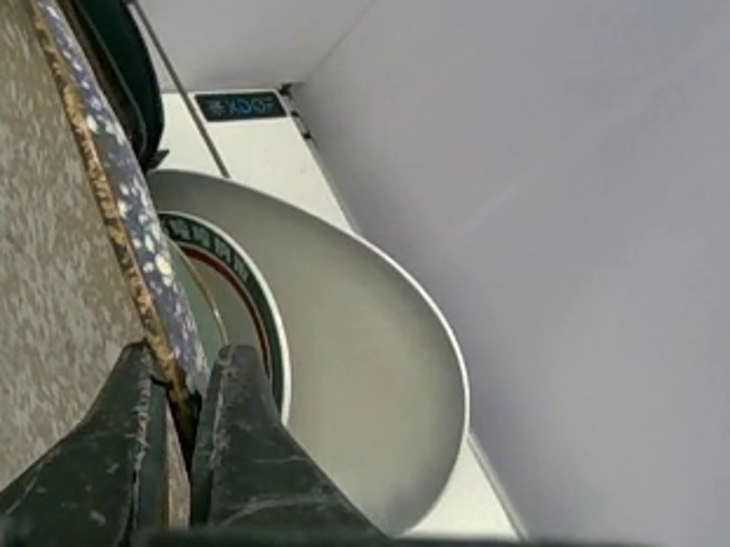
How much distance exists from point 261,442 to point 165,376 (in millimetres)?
29

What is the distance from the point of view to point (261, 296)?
51.5cm

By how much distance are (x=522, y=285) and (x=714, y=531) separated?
25.9cm

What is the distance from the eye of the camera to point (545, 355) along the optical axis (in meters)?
0.88

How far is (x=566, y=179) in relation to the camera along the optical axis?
83.6cm

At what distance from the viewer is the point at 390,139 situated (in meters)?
0.95

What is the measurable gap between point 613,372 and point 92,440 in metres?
0.78

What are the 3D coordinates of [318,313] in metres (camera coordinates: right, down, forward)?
(-0.028, 0.023, 0.532)

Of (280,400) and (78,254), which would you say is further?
(280,400)

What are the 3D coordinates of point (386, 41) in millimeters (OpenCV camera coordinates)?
(19, -233, 933)

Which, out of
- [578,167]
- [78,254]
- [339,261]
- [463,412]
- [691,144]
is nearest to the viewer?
[78,254]

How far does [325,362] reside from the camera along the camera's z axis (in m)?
0.53

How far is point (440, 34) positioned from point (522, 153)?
0.469 feet

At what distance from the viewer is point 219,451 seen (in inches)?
3.75

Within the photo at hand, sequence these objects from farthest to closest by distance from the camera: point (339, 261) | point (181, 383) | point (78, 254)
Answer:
1. point (339, 261)
2. point (78, 254)
3. point (181, 383)

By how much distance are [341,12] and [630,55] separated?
0.29 metres

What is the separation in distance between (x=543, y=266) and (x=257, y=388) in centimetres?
76.4

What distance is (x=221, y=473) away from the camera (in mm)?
90

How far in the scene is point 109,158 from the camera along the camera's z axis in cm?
15.0

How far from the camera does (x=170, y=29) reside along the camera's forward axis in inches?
31.82

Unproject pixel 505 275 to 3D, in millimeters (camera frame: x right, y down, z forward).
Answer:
(129, 2, 891)

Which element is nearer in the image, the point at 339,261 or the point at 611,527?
the point at 339,261

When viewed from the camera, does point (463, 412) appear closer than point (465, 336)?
Yes
